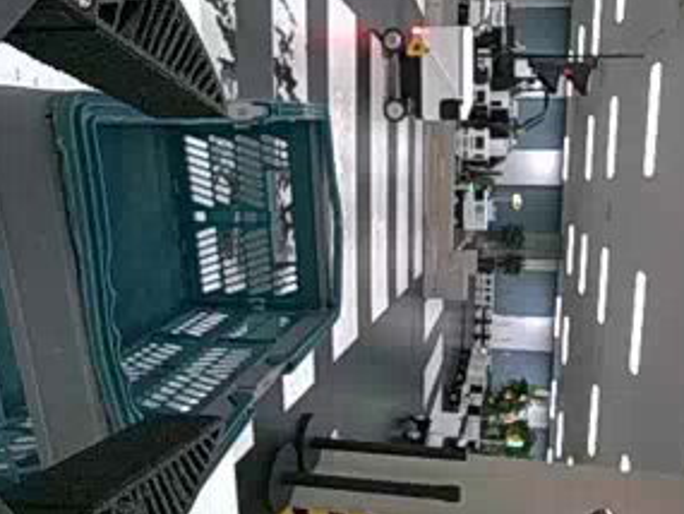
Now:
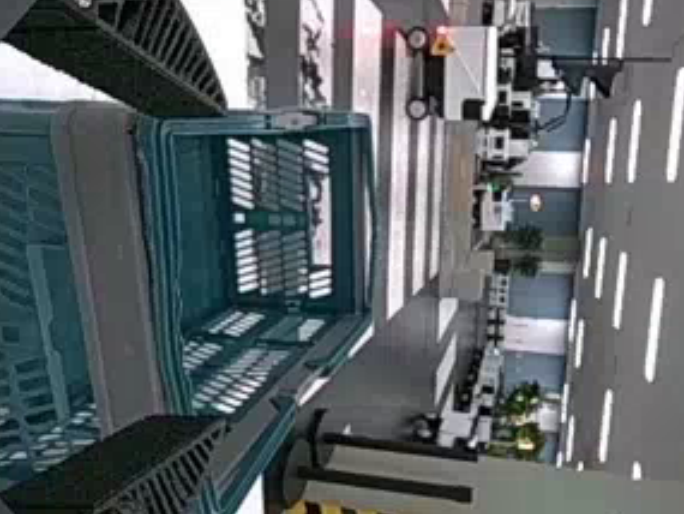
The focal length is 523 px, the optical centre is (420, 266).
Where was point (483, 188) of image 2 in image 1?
[464, 188]
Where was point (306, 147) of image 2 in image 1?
[263, 142]
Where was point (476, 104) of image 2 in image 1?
[454, 104]
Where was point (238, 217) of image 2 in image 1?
[199, 215]
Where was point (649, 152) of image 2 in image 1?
[626, 148]
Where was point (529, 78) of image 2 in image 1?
[506, 77]
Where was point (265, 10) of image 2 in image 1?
[235, 13]
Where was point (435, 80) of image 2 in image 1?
[412, 81]
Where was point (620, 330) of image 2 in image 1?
[604, 325]
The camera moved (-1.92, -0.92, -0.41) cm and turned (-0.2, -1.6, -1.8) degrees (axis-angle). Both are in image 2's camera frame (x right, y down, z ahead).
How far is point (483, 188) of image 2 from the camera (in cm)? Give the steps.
In image 1: (464, 188)
Lens distortion: small
Without the rotation = (464, 188) rotated by (0.2, 1.6, 1.8) degrees = (481, 188)
Shift in x = 481 - 483 = -2 px, too small to triangulate
Depth ~ 908.9 cm
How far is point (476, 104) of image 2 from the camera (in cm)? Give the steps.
In image 1: (454, 104)
Lens distortion: small
Without the rotation = (454, 104) rotated by (0.2, 1.6, 1.8) degrees = (474, 103)
Shift in x = 474 - 476 = -2 px, too small to triangulate
Depth ~ 422.6 cm
